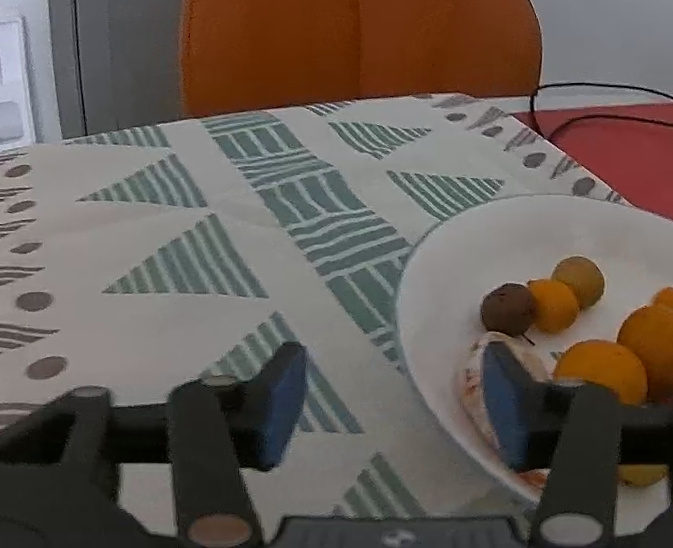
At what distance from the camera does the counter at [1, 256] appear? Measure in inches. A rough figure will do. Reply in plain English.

Roughly 11 inches from the viewpoint.

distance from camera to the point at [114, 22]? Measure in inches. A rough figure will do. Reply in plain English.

About 55 inches from the camera.

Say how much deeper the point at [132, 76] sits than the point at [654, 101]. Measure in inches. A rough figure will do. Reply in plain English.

Just about 37 inches.

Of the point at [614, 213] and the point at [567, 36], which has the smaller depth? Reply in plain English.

Looks like the point at [614, 213].

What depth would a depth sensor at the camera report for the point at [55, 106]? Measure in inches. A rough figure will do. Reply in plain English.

58 inches, roughly.

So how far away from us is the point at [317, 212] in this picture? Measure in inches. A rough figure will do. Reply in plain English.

Maybe 13 inches.

